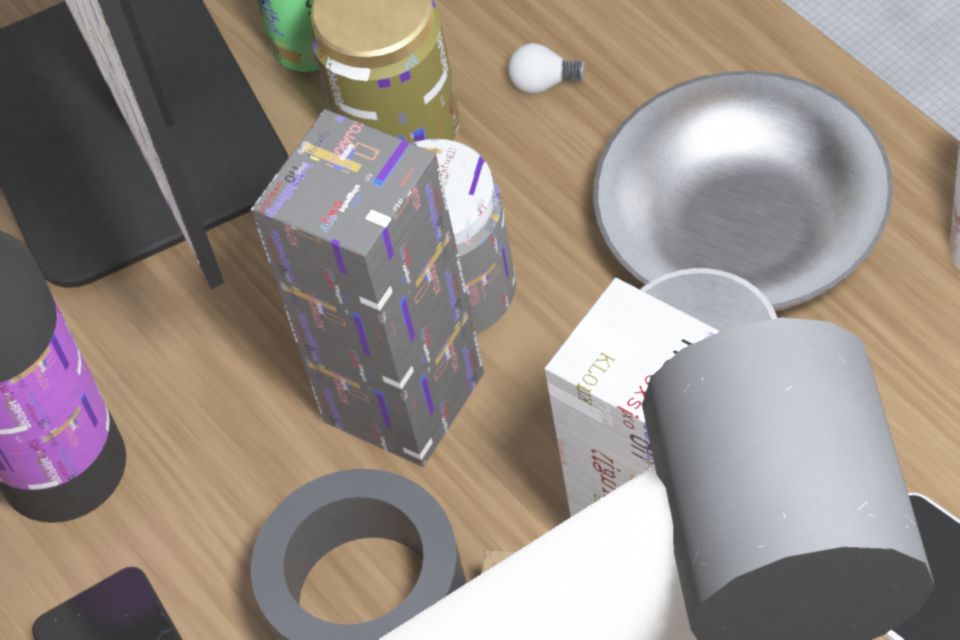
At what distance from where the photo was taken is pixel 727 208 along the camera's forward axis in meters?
1.374

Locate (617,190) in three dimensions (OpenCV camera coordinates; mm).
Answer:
(82, -77, 1366)

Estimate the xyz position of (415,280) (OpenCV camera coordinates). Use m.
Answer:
(-0.034, -0.021, 1.194)

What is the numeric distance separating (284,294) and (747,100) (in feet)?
1.119

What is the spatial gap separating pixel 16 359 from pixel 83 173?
28.2 centimetres

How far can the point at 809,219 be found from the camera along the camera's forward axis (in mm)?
1363

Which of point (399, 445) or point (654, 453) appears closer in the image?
point (654, 453)

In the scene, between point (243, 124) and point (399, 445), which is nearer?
point (399, 445)

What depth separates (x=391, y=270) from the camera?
1.162 metres

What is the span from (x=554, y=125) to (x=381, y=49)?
0.151 metres

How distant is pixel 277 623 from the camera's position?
1209 millimetres

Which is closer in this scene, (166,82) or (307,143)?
(307,143)

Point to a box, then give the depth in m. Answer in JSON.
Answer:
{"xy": [372, 284], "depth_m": 1.148}

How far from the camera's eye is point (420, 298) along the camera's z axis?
120.9 cm

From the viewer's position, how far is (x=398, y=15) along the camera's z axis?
4.390ft

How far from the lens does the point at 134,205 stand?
1420 mm

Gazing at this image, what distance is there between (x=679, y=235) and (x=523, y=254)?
0.309 feet

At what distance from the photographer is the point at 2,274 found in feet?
3.786
